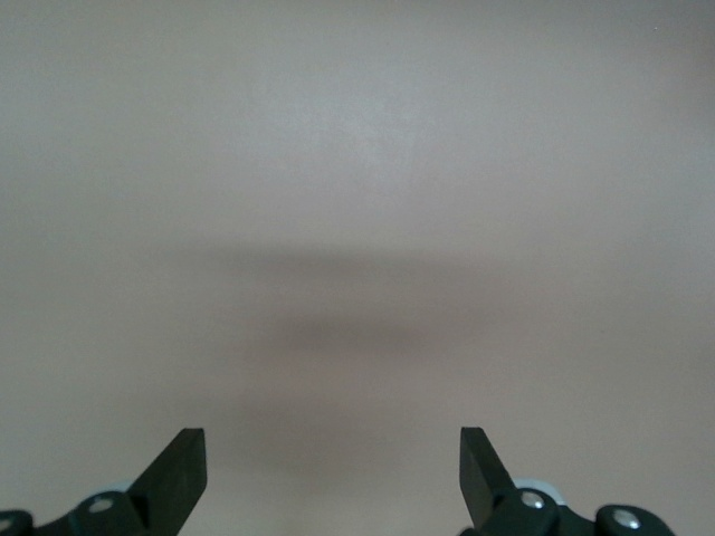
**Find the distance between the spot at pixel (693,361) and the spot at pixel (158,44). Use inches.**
29.1in

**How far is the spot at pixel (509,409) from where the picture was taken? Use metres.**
0.562m

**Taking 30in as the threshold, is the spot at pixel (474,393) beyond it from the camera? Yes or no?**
no

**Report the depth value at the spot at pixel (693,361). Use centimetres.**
54.9cm

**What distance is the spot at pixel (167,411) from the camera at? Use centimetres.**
55.7cm

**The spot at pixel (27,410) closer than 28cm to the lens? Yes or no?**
no

